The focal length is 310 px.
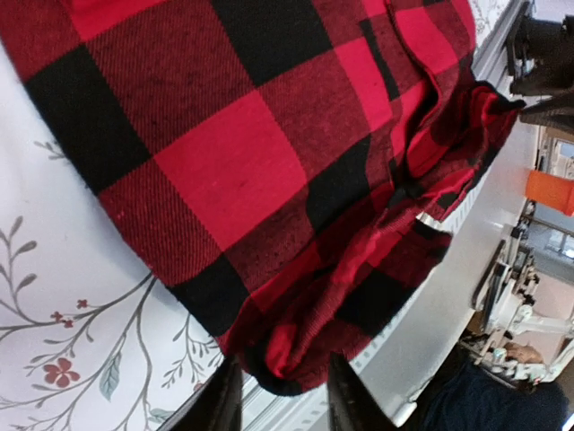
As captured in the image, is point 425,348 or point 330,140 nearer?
point 330,140

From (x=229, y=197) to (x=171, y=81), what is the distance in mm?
40

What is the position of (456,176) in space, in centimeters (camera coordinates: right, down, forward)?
(9.3, -1.9, 14.6)

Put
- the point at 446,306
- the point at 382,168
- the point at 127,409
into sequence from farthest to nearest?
1. the point at 446,306
2. the point at 382,168
3. the point at 127,409

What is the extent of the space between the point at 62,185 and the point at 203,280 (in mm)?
56

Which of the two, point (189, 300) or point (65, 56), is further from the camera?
point (189, 300)

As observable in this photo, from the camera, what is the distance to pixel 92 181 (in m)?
0.07

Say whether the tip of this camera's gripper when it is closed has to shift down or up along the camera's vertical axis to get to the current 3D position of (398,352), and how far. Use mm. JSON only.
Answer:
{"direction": "down", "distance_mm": 102}

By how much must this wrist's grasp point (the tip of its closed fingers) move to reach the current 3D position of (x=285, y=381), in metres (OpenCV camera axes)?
(0.000, 0.017, 0.018)

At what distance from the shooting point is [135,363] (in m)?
0.11

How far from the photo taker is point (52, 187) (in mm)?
72

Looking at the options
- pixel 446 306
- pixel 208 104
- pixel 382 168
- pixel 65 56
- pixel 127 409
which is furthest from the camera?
pixel 446 306

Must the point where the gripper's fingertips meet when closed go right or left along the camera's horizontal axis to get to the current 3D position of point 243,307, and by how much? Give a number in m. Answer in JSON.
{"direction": "left", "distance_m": 0.018}

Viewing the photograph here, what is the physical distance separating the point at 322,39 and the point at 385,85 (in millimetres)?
39

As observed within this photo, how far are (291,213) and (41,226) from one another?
91 millimetres

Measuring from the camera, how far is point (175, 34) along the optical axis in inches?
2.97

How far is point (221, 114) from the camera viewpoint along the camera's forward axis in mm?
89

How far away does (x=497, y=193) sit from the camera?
1.202ft

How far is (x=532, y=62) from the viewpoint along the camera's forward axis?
0.985ft

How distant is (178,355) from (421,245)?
140 mm

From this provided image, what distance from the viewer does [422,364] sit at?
41.0 cm

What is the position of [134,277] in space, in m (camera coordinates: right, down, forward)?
(-0.053, 0.023, 0.097)

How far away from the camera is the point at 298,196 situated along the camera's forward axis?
111 mm

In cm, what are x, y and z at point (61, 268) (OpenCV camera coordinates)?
(-7.2, 1.8, 7.9)

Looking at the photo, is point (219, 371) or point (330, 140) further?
point (330, 140)

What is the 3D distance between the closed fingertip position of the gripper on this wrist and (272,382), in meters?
0.03
